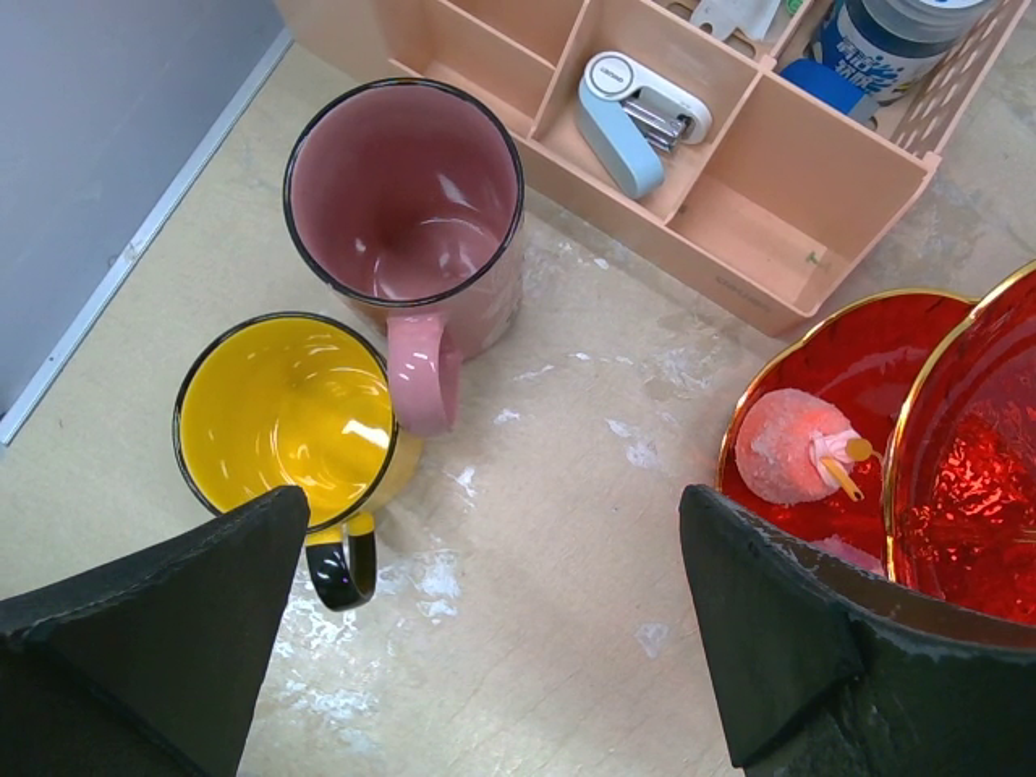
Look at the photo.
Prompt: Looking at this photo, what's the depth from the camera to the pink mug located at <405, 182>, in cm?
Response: 28.7 cm

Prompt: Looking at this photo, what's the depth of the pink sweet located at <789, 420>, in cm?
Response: 29.3 cm

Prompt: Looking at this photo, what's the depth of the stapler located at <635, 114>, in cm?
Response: 30.5 cm

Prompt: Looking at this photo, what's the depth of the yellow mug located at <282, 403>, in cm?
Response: 31.6 cm

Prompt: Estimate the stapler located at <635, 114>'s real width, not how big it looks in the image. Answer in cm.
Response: 5.6 cm

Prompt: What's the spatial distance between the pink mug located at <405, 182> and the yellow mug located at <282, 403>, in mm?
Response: 126 mm

